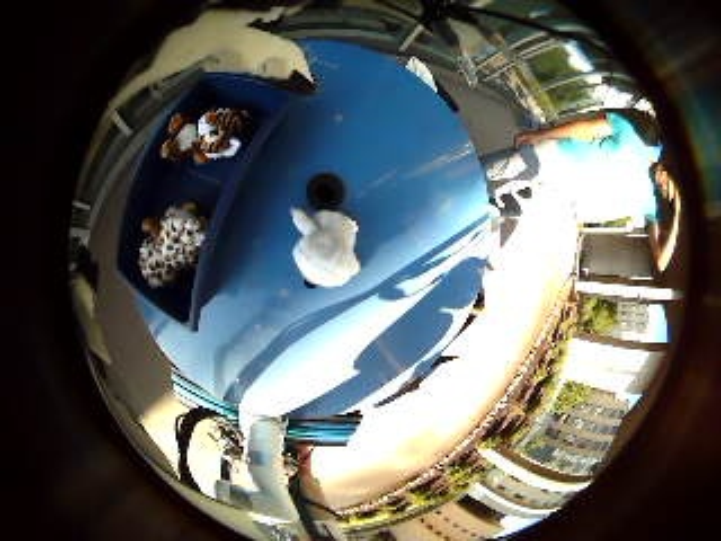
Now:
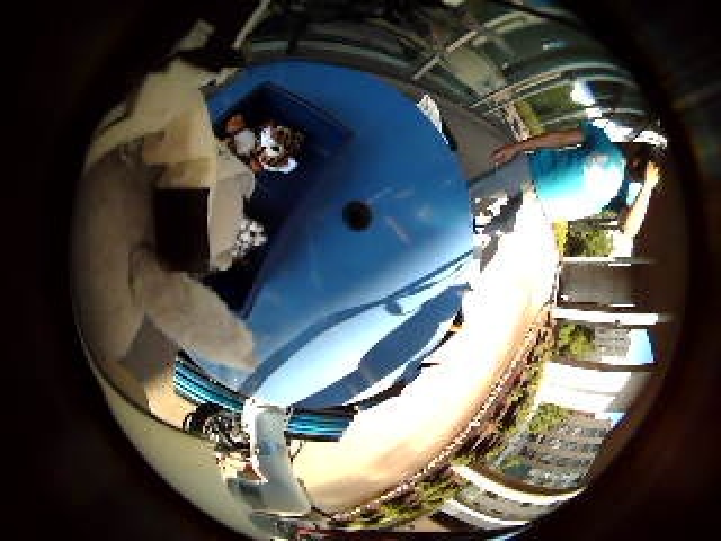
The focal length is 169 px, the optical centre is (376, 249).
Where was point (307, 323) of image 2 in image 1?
[281, 327]
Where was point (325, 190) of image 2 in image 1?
[283, 166]
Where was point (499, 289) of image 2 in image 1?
[520, 264]
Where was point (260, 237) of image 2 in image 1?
[198, 235]
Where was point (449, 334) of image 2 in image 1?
[469, 320]
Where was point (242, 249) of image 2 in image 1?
[186, 252]
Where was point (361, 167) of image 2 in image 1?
[328, 132]
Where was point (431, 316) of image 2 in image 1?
[442, 306]
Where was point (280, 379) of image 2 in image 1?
[266, 388]
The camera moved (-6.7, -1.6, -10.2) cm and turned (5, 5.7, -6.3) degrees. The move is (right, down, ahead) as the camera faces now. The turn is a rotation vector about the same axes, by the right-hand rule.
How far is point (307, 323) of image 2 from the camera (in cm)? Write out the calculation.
In image 1: (281, 327)
Lens distortion: too large to triangulate
Depth by eye ≈ 34.8 cm
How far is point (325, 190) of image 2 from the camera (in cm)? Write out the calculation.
In image 1: (283, 166)
Lens distortion: too large to triangulate
Depth by eye ≈ 37.1 cm
